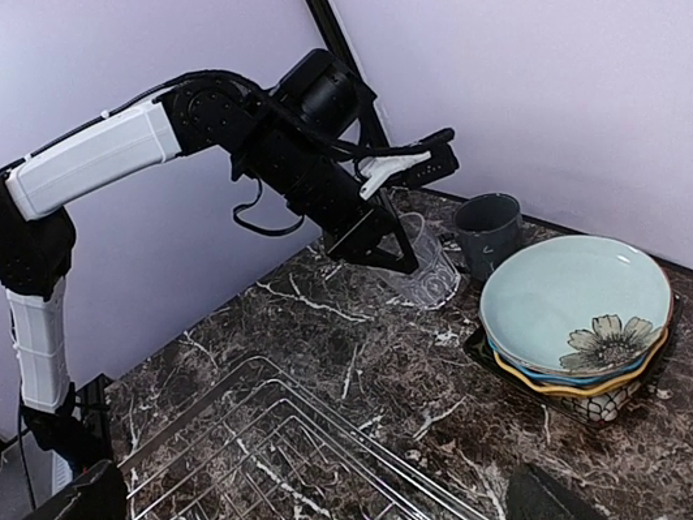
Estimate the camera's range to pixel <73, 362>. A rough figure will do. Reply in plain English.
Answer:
The depth is 71 cm.
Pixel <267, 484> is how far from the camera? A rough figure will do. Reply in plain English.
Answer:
I'd estimate 44 cm.
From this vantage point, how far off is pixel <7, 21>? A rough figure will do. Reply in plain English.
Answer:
About 49 cm.
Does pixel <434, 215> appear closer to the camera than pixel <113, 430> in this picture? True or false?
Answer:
false
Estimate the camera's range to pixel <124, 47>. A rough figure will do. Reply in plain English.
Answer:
I'd say 62 cm.
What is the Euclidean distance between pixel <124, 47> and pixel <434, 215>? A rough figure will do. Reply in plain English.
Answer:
Around 60 cm, point to point.
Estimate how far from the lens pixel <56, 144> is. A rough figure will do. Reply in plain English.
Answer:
Around 33 cm.
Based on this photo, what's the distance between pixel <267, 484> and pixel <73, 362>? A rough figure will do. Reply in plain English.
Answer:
I'd say 51 cm.
